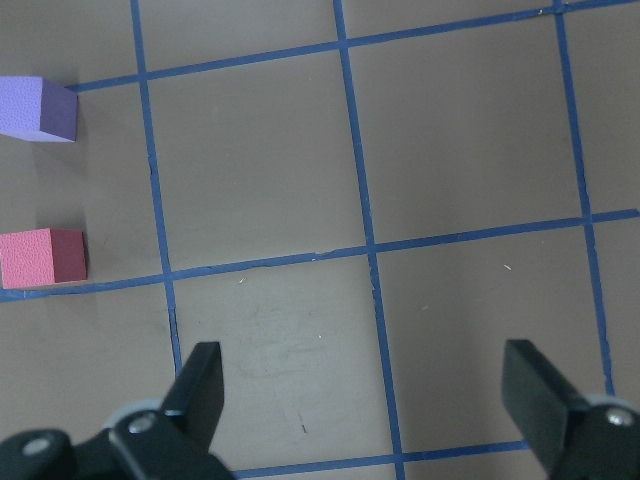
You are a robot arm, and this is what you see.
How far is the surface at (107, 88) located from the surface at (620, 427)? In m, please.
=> 0.603
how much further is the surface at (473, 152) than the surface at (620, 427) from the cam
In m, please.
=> 0.429
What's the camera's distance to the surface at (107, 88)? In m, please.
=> 0.556
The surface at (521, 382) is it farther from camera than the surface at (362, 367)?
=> no
